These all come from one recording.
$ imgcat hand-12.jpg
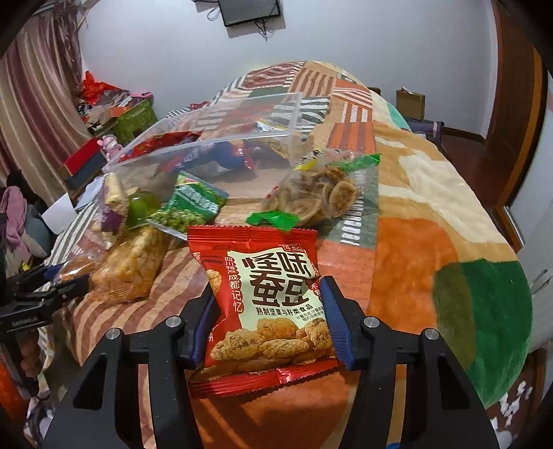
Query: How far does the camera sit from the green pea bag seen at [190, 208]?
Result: about 19.2 cm
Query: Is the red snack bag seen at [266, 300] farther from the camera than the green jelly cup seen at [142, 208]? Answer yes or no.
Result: no
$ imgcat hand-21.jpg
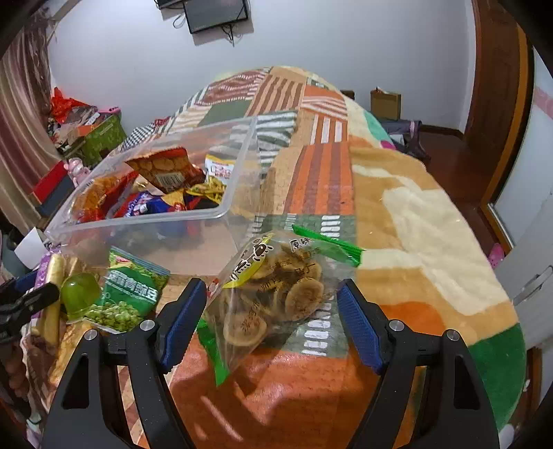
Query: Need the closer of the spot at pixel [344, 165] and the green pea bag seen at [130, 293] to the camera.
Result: the green pea bag seen at [130, 293]
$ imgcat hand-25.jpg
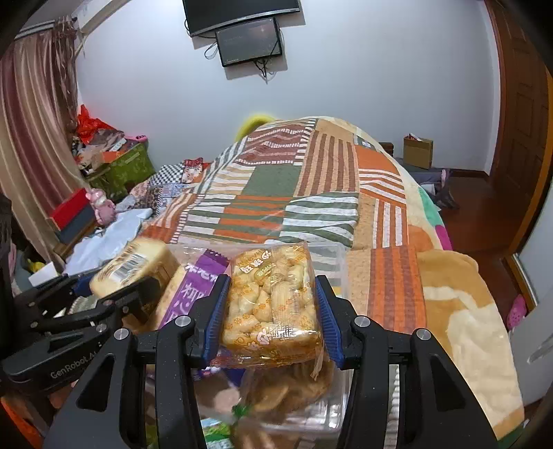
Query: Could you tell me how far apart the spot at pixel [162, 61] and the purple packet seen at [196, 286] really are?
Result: about 174.9 cm
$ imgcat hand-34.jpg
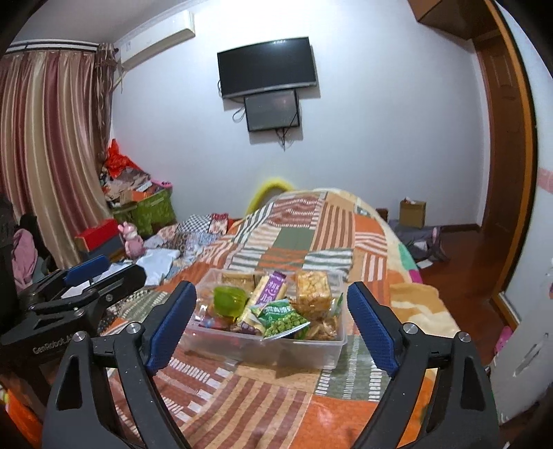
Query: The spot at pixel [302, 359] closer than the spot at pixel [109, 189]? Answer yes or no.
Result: yes
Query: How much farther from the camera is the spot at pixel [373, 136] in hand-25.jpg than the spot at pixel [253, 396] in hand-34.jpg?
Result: 111.3 cm
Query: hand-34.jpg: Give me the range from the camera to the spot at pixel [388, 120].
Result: about 132.4 cm
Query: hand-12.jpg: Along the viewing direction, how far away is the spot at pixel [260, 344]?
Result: about 8.0 cm
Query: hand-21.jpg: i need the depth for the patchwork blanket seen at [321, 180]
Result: about 22.7 cm
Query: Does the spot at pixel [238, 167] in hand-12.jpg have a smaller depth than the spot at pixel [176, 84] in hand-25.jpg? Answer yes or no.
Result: yes
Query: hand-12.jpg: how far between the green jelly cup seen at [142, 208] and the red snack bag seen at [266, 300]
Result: about 16.0 cm
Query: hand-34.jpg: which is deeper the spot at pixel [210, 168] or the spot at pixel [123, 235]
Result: the spot at pixel [210, 168]
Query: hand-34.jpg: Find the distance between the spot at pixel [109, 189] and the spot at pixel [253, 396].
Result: about 205.6 cm
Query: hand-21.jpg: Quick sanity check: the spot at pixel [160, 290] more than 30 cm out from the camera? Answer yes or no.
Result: no
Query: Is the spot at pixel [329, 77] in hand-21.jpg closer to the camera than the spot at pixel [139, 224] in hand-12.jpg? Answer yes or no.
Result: no
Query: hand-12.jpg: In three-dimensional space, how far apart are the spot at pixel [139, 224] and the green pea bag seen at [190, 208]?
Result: about 5.3 cm
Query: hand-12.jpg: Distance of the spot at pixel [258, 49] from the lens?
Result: about 113.5 cm
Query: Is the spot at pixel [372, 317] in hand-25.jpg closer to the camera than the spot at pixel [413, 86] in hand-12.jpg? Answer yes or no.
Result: yes
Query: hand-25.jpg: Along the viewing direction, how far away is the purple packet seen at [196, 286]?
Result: about 14.3 cm
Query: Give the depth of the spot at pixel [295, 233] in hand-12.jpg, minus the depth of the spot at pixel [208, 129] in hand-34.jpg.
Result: -147.1 cm
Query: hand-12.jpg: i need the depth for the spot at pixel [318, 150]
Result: about 15.3 cm
